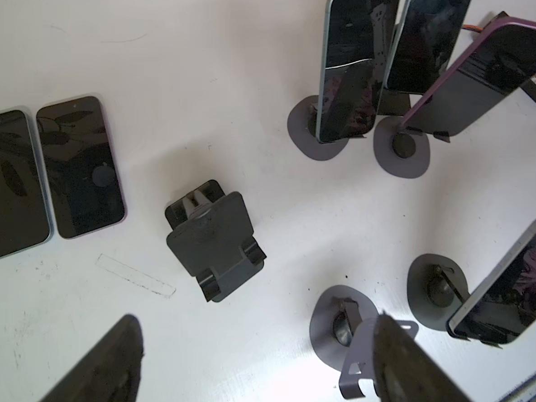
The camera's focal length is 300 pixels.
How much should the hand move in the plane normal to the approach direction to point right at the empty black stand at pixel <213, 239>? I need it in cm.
left 3.9 and down 8.7
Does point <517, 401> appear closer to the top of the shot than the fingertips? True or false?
False
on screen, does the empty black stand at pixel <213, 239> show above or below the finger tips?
Above
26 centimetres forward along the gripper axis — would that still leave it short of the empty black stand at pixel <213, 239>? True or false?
False
